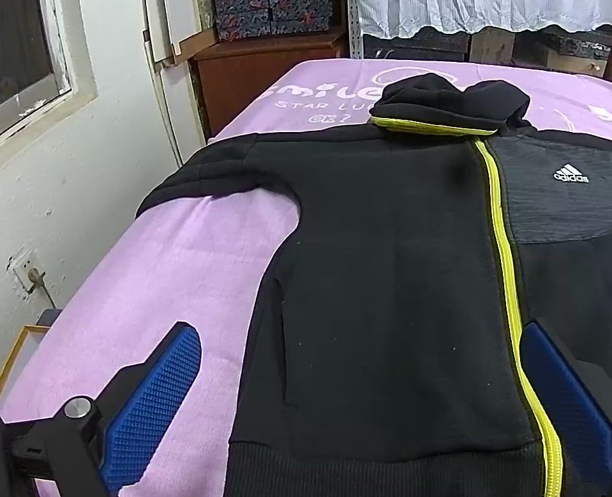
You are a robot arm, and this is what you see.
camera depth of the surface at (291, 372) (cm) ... 23.7
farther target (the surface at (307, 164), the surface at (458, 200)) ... surface at (307, 164)
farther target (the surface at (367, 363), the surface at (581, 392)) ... surface at (367, 363)
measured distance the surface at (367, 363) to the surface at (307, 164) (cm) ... 24.8
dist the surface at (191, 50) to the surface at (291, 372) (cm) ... 150.4
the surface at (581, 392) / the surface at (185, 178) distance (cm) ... 43.2
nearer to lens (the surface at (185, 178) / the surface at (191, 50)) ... surface at (185, 178)
